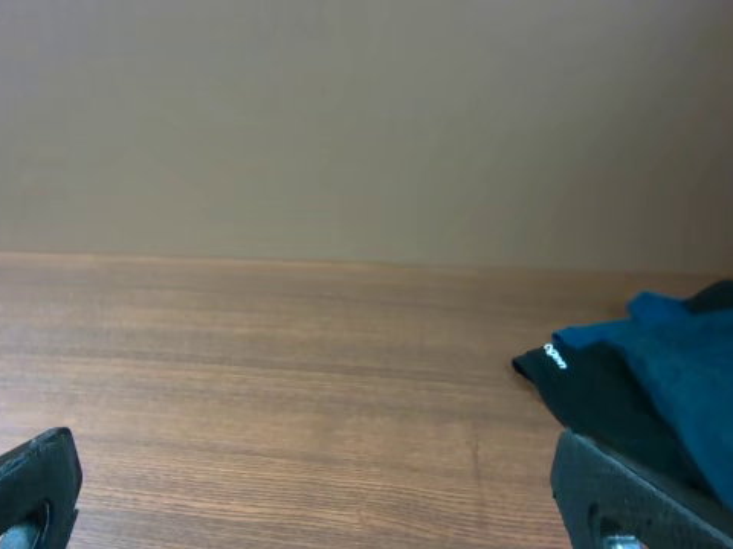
Q1. Camera distance of pixel (419, 224)? In centimetres, please.
A1. 61 cm

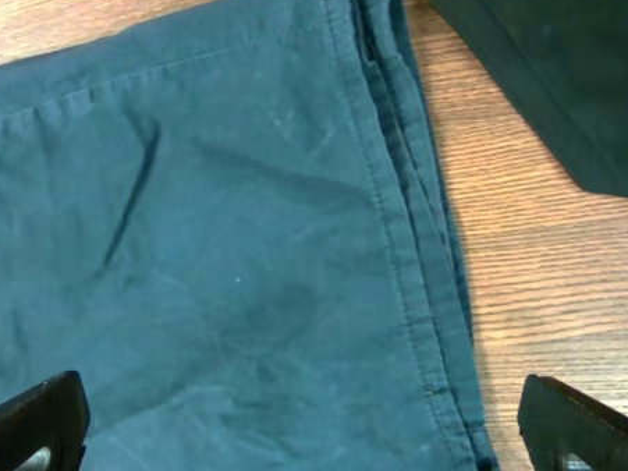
Q2. Camera distance of pixel (35, 63)? In centimetres, please.
A2. 24 cm

